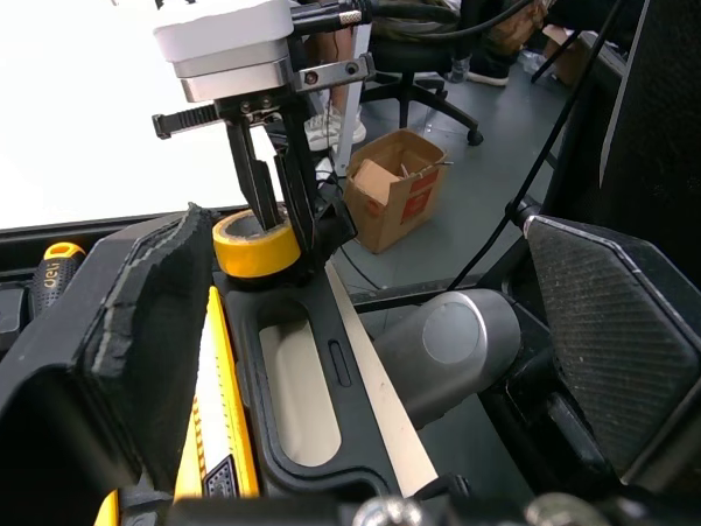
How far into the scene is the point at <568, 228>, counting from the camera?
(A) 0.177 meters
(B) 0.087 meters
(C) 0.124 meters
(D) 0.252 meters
(B) 0.087 meters
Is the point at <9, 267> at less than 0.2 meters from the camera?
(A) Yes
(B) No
(B) No
